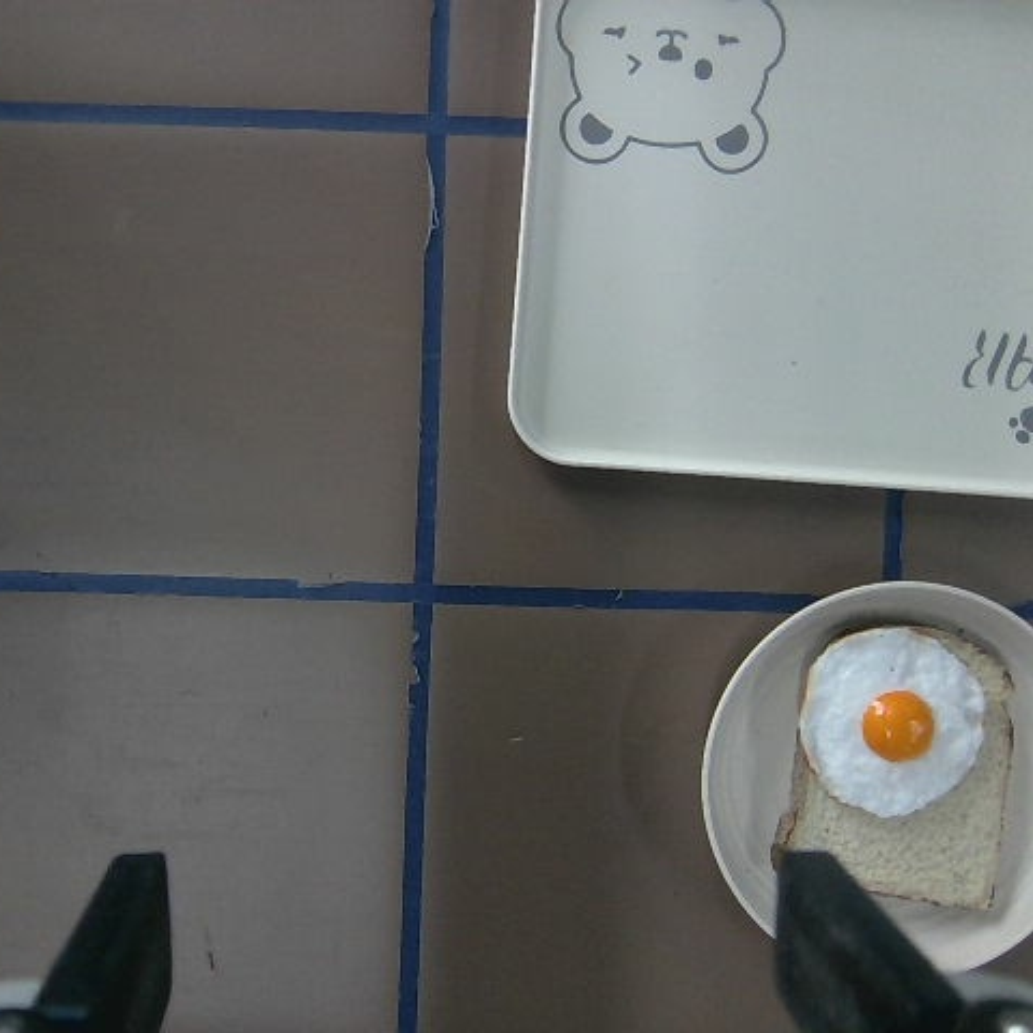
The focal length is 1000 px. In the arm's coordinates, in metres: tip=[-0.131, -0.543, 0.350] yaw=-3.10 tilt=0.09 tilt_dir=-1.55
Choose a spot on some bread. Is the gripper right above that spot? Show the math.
Bread: pixel (932, 855)
Going straight down, the gripper lands at: (410, 619)
Error right in the picture ≈ 0.259 m
Error up in the picture ≈ -0.118 m
Picture right, in the arm's axes = (cos(yaw), sin(yaw)) = (cos(-3.10), sin(-3.10)) = (-0.999, -0.042)
Picture up, in the arm's axes = (-sin(yaw), cos(yaw)) = (0.042, -0.999)
Move = error right · picture right + error up · picture up = 0.259 · (-0.999, -0.042) + (-0.118) · (0.042, -0.999) = (-0.264, 0.107) m
Target = tip + move = (-0.131, -0.543) + (-0.264, 0.107) = (-0.395, -0.436) m
Length of the move = √((-0.264)² + 0.107²) = 0.285 m
Lined up (within 0.02 m)? 0.285 ≥ 0.02, so no
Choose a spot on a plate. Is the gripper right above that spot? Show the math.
Plate: pixel (747, 765)
Going straight down, the gripper lands at: (410, 619)
Error right in the picture ≈ 0.170 m
Error up in the picture ≈ -0.074 m
Picture right, in the arm's axes = (cos(yaw), sin(yaw)) = (cos(-3.10), sin(-3.10)) = (-0.999, -0.042)
Picture up, in the arm's axes = (-sin(yaw), cos(yaw)) = (0.042, -0.999)
Move = error right · picture right + error up · picture up = 0.170 · (-0.999, -0.042) + (-0.074) · (0.042, -0.999) = (-0.173, 0.067) m
Target = tip + move = (-0.131, -0.543) + (-0.173, 0.067) = (-0.304, -0.476) m
Length of the move = √((-0.173)² + 0.067²) = 0.186 m
Lined up (within 0.02 m)? 0.186 ≥ 0.02, so no
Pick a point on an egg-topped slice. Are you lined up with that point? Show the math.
Egg-topped slice: pixel (894, 704)
Going straight down, the gripper lands at: (410, 619)
Error right in the picture ≈ 0.234 m
Error up in the picture ≈ -0.040 m
Picture right, in the arm's axes = (cos(yaw), sin(yaw)) = (cos(-3.10), sin(-3.10)) = (-0.999, -0.042)
Picture up, in the arm's axes = (-sin(yaw), cos(yaw)) = (0.042, -0.999)
Move = error right · picture right + error up · picture up = 0.234 · (-0.999, -0.042) + (-0.040) · (0.042, -0.999) = (-0.235, 0.030) m
Target = tip + move = (-0.131, -0.543) + (-0.235, 0.030) = (-0.366, -0.513) m
Length of the move = √((-0.235)² + 0.030²) = 0.237 m
Lined up (within 0.02 m)? 0.237 ≥ 0.02, so no
